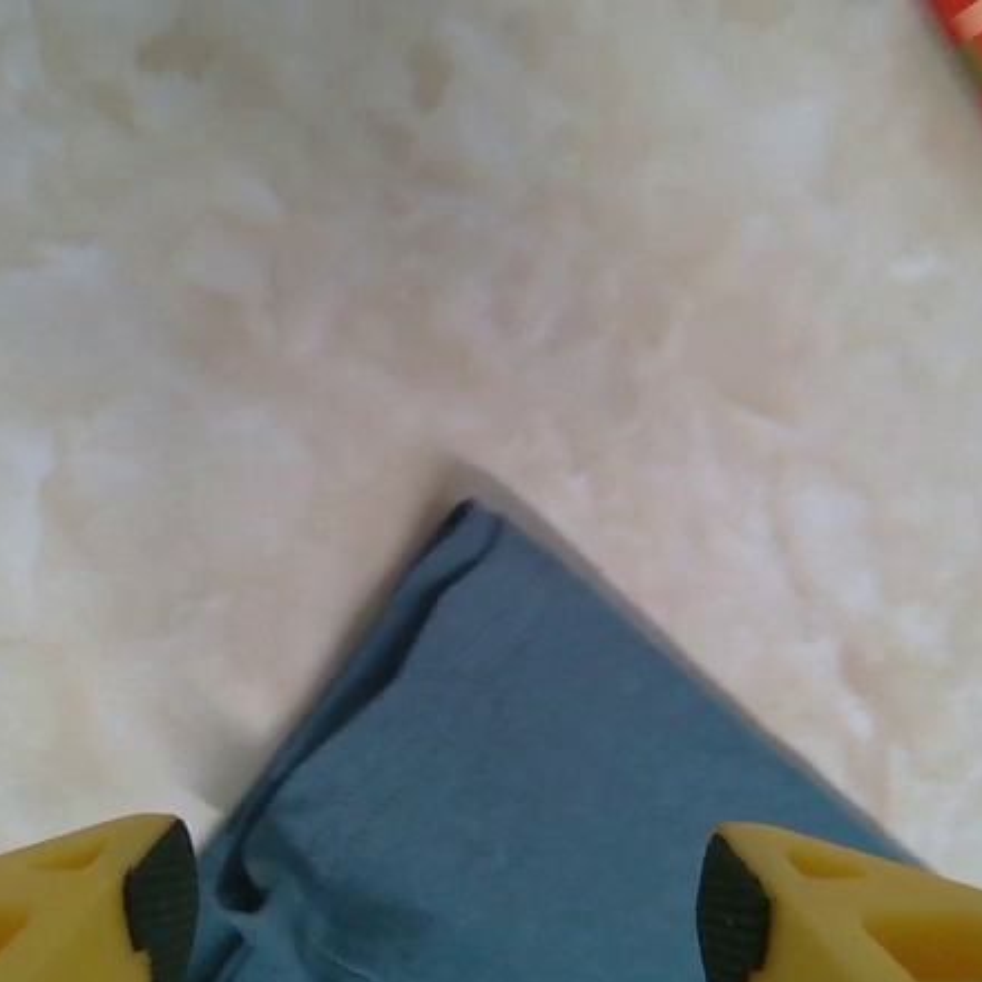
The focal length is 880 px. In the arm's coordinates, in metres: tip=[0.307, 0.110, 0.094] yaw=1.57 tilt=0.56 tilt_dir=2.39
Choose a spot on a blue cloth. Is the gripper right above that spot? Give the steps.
Blue cloth: at (451, 880)
Spot straight below the gripper: (275, 695)
Offset right in the picture ≈ 0.037 m
Offset up in the picture ≈ -0.043 m
Picture right, in the arm's axes = (cos(yaw), sin(yaw)) = (cos(1.57), sin(1.57)) = (0.001, 1.000)
Picture up, in the arm's axes = (-sin(yaw), cos(yaw)) = (-1.000, 0.001)
Move = offset right × picture right + offset up × picture up = 0.037 × (0.001, 1.000) + (-0.043) × (-1.000, 0.001) = (0.043, 0.037) m
New position = tip + move = (0.307, 0.110) + (0.043, 0.037) = (0.350, 0.147) m
Length of the move = √(0.043² + 0.037²) = 0.057 m
Lined up (within 0.02 m)? 0.057 ≥ 0.02, so no
